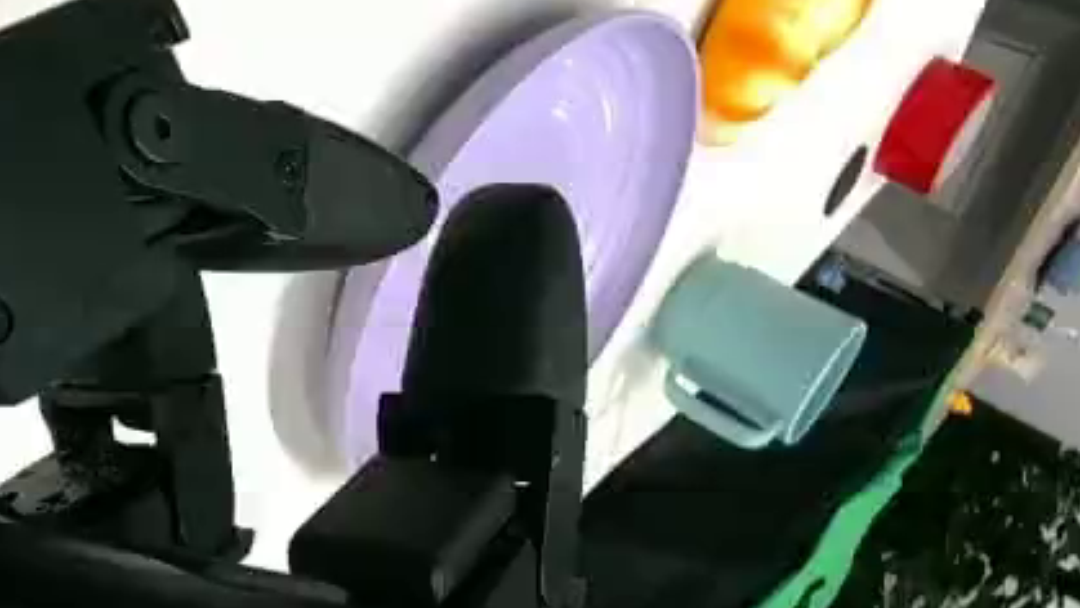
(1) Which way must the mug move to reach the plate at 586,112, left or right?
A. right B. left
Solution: B. left
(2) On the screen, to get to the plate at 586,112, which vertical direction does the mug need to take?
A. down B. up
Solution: B. up
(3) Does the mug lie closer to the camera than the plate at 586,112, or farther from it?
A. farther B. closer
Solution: A. farther
